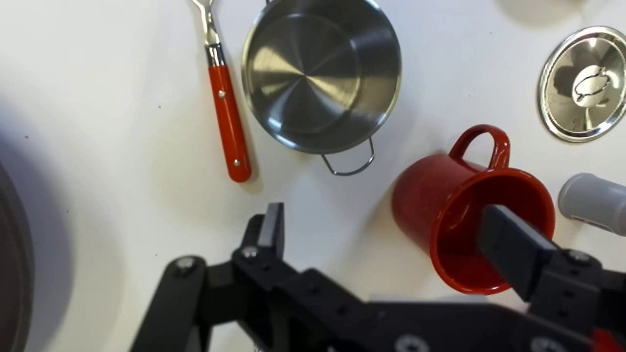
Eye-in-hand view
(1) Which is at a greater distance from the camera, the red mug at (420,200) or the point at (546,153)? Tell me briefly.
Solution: It would be the point at (546,153).
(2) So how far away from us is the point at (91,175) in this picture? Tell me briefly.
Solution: Roughly 26.1 cm.
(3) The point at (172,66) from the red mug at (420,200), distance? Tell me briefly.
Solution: My estimate is 19.8 cm.
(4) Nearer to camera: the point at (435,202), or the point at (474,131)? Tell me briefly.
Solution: It's the point at (435,202).
